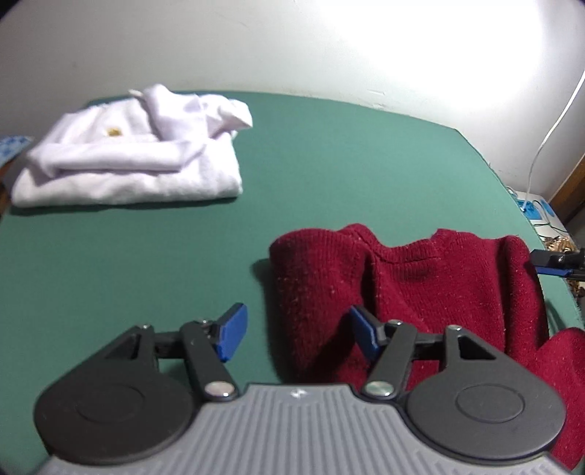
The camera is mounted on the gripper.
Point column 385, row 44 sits three hundred seventy millimetres from the camera.
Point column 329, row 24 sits three hundred thirty-four millimetres from the camera.
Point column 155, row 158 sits two hundred three millimetres from the camera.
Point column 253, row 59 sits three hundred sixty-seven millimetres from the camera.
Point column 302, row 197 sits two hundred sixty-five millimetres from the camera.
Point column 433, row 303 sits one hundred eighty-nine millimetres from the camera.
